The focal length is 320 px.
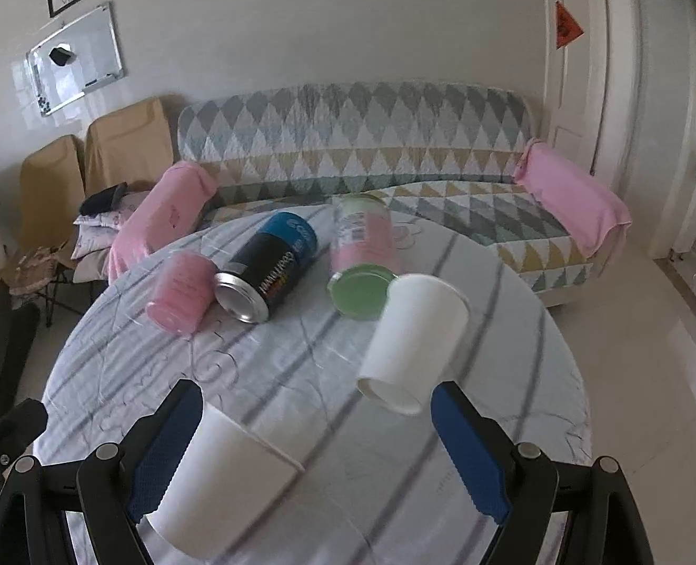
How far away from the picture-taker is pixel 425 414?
0.729 feet

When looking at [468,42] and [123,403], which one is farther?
[468,42]

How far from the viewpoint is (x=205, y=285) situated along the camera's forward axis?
0.289 m

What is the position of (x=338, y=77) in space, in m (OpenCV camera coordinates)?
(-0.017, -0.880, 1.190)

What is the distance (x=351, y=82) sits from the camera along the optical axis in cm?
120.7

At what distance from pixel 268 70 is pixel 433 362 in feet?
4.520

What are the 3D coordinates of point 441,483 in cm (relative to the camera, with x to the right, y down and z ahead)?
(6.7, 13.2, 18.1)

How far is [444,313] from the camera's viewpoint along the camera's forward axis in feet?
0.727

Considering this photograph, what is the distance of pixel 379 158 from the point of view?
1.230m

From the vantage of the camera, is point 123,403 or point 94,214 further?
point 94,214

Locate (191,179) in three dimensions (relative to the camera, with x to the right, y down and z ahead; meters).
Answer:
(-0.567, -0.390, 1.060)

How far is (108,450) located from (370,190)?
1.301m

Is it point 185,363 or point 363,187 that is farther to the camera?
point 363,187

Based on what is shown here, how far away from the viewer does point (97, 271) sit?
0.978m

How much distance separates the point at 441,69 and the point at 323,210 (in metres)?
1.242

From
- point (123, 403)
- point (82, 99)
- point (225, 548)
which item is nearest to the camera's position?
point (225, 548)

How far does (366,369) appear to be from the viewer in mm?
207

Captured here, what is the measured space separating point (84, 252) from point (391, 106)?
4.543 ft

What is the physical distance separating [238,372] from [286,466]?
120mm

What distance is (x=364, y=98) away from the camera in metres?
1.151

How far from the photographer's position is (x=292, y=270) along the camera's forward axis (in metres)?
0.310

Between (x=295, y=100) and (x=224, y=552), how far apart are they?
133.9cm

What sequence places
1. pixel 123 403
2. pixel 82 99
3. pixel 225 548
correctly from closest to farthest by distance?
pixel 225 548, pixel 123 403, pixel 82 99
